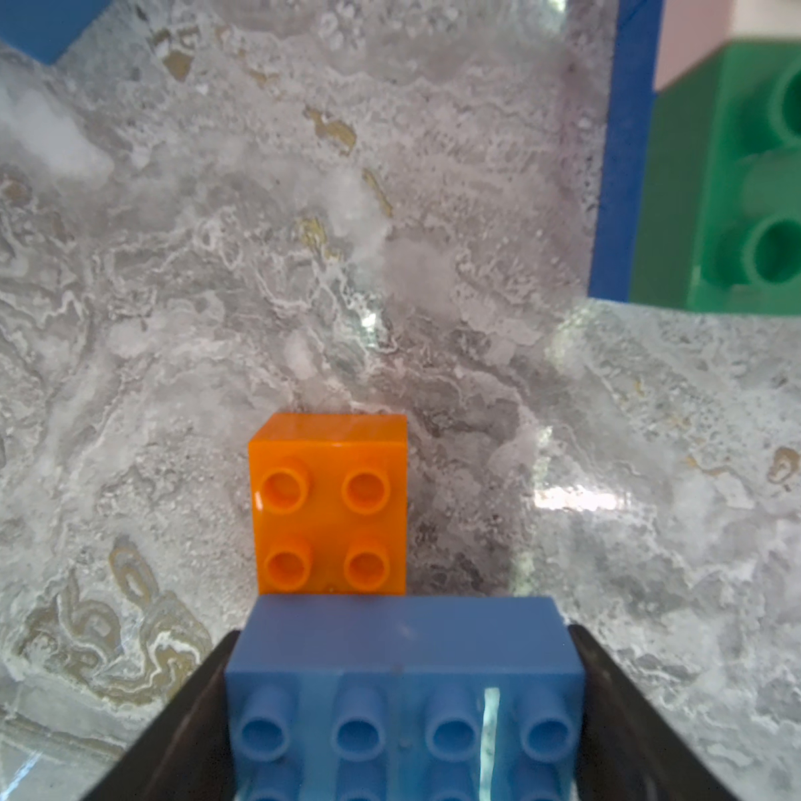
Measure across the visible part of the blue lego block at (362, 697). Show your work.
True size ≈ 6.2 cm
Edges: (227, 697), (583, 697)
Size in the image = 583 - 227 = 356 px
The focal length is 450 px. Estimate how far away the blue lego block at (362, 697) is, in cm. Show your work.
Distance from the camera = focal length × true size / size in the image = 450 × 6.2 / 356 = 7.8 cm
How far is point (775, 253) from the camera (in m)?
0.060
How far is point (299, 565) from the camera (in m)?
0.094
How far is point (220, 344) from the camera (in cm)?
10.4
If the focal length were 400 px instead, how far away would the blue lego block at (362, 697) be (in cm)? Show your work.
Distance from the camera = focal length × true size / size in the image = 400 × 6.2 / 356 = 7.0 cm
